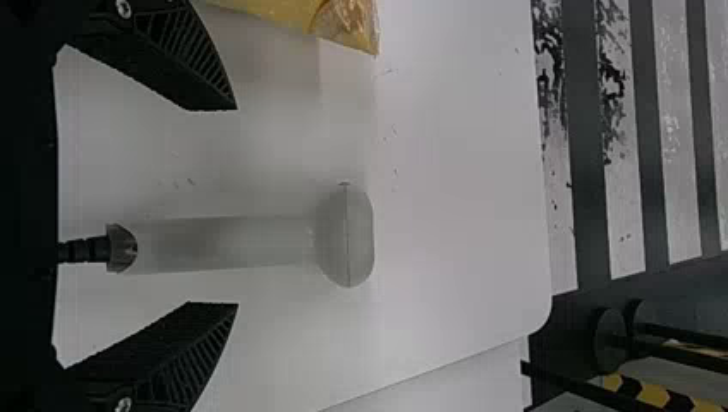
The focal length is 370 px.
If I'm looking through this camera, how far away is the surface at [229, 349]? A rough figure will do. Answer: 10 inches
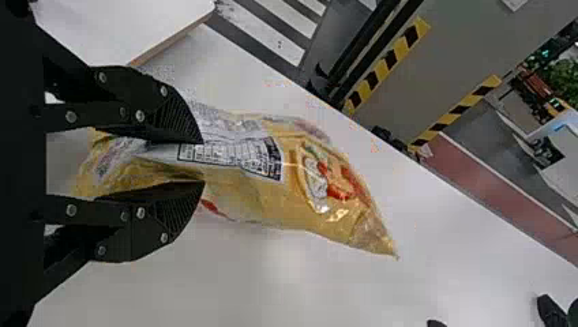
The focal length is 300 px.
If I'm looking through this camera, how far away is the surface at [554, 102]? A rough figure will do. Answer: 221 inches
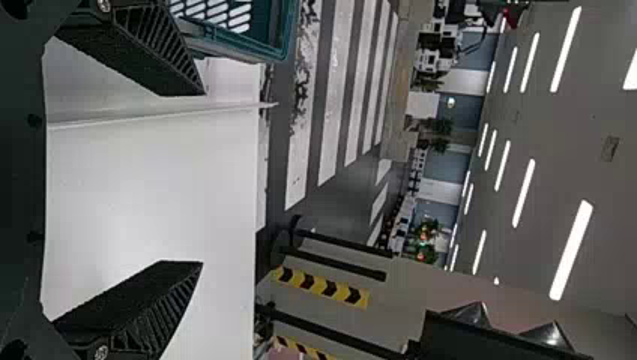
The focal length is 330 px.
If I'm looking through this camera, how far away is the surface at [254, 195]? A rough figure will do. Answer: 25 inches
